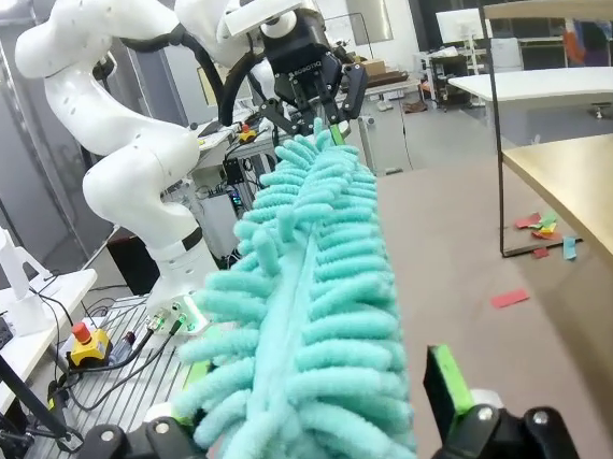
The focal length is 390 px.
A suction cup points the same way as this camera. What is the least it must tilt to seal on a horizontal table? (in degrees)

64

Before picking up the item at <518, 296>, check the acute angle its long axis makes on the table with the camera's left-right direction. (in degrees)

1

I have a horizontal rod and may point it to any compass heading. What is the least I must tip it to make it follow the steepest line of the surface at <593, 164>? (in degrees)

0

